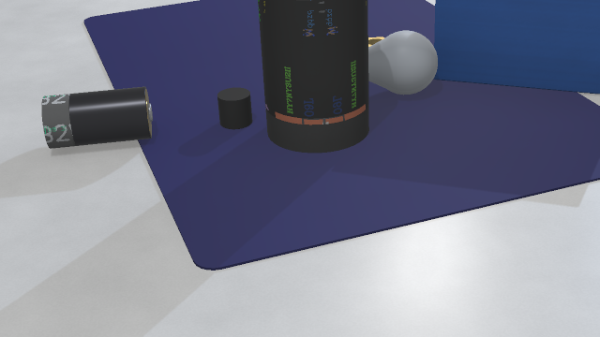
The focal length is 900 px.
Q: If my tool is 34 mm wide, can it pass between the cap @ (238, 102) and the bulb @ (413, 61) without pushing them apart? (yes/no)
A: Yes.
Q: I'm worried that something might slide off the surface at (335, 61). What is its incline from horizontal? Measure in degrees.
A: 90 degrees.
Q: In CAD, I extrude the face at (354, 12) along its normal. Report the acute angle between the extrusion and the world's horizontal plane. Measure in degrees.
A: 0 degrees.
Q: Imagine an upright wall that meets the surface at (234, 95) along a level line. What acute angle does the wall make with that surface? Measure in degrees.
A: 90 degrees.
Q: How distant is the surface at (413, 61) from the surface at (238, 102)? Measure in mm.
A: 93 mm.
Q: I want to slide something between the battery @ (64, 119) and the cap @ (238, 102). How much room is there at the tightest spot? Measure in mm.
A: 33 mm.
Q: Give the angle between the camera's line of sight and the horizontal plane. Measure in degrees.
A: 28 degrees.
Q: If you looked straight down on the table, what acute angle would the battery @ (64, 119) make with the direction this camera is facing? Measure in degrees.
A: 84 degrees.
